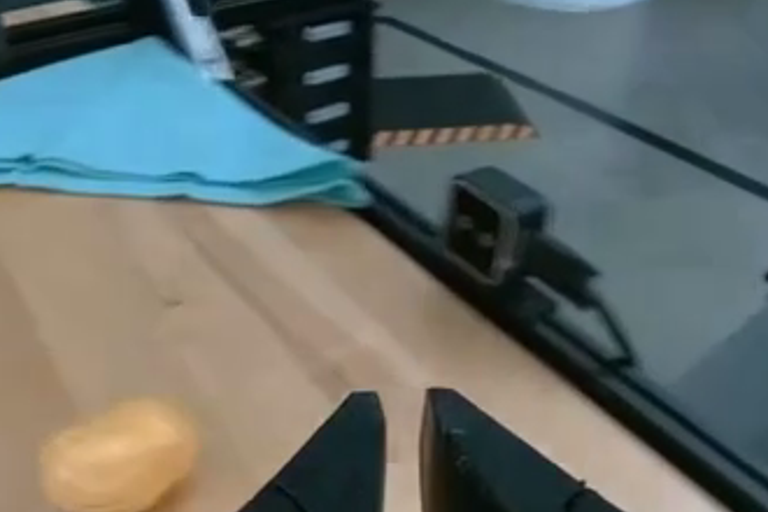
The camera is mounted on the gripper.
The tan potato is fixed in place. Closer to the camera or farther from it: which way does the light blue cloth at (x=112, y=124) have to go to reach it? -> closer
which direction does the light blue cloth at (x=112, y=124) have to move sideways to be centered in the pic? -> right
The tan potato is the goal: which vertical direction on screen gets the light blue cloth at (x=112, y=124) there? -> down
